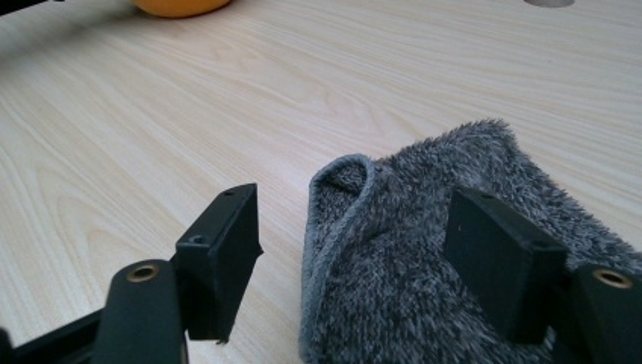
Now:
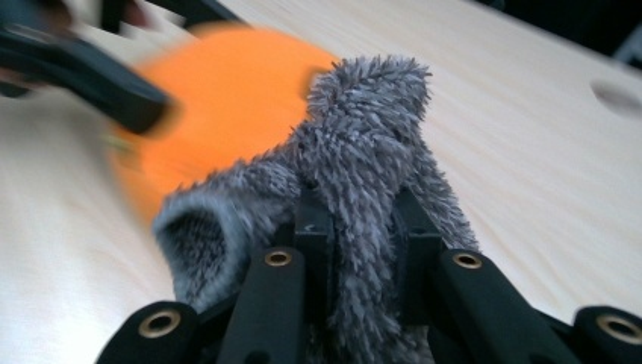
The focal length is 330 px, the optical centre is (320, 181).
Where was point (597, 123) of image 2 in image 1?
[525, 22]
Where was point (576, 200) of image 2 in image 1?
[494, 86]
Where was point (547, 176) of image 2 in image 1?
[467, 72]
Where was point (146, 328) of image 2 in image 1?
on the gripper
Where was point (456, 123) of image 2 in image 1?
[381, 49]
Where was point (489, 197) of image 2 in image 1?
[408, 99]
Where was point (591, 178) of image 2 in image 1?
[512, 66]
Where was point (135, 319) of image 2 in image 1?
on the gripper
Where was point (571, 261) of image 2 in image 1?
hidden
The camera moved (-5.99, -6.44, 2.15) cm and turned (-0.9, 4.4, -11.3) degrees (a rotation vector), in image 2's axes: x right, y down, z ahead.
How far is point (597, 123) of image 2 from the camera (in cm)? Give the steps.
Match in image 1: (525, 22)
Lens distortion: small
With the camera's turn undone = (525, 22) rotated by (0.9, -4.4, 11.3) degrees = (519, 62)
Shift in x = 519 − 597 = -78 px
Pixels from centre = 519 − 320 = 199 px
Depth = (focal length × move right − pixels from centre × move ahead) ÷ shift = (330 × (-5.99) − 199 × 2.15) ÷ (-78) = (-1976.7 − 427.85) ÷ (-78) = -2404.55 ÷ (-78) = 30.8 cm
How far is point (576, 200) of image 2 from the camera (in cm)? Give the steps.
Match in image 1: (494, 86)
Lens distortion: small
With the camera's turn undone = (494, 86) rotated by (0.9, -4.4, 11.3) degrees = (478, 116)
Shift in x = 478 − 576 = -98 px
Pixels from centre = 478 − 320 = 158 px
Depth = (focal length × move right − pixels from centre × move ahead) ÷ shift = (330 × (-5.99) − 158 × 2.15) ÷ (-98) = (-1976.7 − 339.7) ÷ (-98) = -2316.4 ÷ (-98) = 23.6 cm
